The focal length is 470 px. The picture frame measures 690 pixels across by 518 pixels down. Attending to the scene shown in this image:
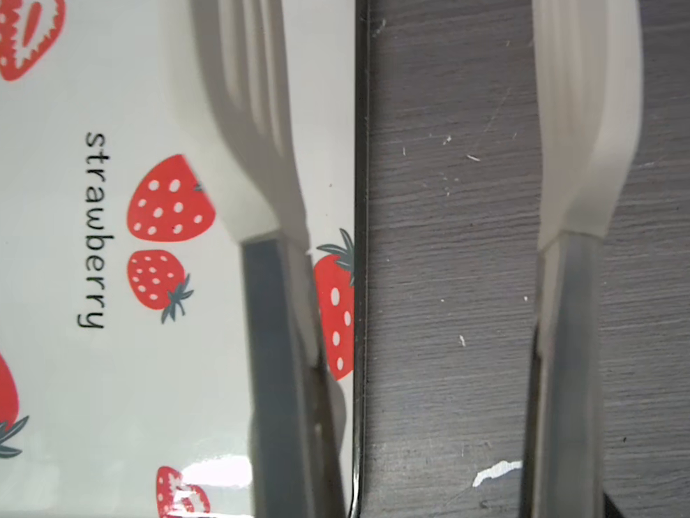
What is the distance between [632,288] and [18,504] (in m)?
0.37

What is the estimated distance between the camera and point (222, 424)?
0.30m

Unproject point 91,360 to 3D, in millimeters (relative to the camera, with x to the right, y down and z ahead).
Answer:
(-141, 53, 315)

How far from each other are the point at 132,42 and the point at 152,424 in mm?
207

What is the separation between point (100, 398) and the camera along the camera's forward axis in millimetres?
315

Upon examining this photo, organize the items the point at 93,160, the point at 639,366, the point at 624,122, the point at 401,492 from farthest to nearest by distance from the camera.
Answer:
the point at 93,160, the point at 401,492, the point at 639,366, the point at 624,122

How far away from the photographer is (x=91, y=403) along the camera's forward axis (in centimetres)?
31.6

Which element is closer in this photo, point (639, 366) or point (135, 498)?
point (639, 366)

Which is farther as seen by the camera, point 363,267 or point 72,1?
point 72,1

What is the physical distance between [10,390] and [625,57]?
0.36 m

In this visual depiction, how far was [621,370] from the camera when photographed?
24.7cm

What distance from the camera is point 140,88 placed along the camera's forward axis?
295mm

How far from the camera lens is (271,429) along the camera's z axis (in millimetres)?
71

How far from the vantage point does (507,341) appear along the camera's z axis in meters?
0.26

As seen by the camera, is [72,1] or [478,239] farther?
[72,1]

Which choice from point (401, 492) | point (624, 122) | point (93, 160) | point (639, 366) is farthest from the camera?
point (93, 160)

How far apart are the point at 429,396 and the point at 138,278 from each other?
18.0 centimetres

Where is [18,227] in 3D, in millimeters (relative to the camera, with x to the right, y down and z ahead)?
(-185, -20, 319)

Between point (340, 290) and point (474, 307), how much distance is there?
77 mm

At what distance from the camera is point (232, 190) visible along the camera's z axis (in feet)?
0.23

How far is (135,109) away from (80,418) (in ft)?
0.56

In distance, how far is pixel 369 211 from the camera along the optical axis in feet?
0.90

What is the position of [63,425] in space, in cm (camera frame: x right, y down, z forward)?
(-15.7, 8.8, 32.1)
